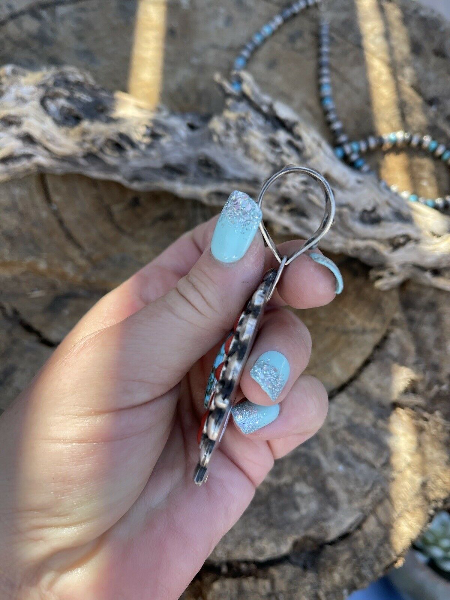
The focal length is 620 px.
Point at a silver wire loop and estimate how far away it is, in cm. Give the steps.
Pixel: (324, 220)
Opposite edges: (280, 273), (309, 168)
Span in the image = √((309 − 280)² + (273 − 168)²) = 109 px
True span ≈ 2.9 cm
Depth = focal length × true span / span in the image = 620 × 2.9 / 109 = 16.5 cm
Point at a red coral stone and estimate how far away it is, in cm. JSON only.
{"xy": [201, 426], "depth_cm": 17.1}
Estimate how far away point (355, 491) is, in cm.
20.9
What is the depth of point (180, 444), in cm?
19.0
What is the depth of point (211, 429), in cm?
16.2
